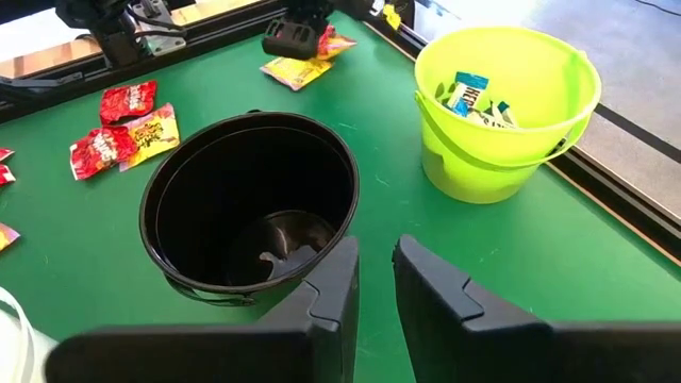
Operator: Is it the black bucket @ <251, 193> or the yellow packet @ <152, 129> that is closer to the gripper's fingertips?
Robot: The black bucket.
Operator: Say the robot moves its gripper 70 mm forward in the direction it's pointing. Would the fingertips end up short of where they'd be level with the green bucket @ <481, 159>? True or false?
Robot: True.
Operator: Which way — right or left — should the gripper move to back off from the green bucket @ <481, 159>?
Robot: Left.
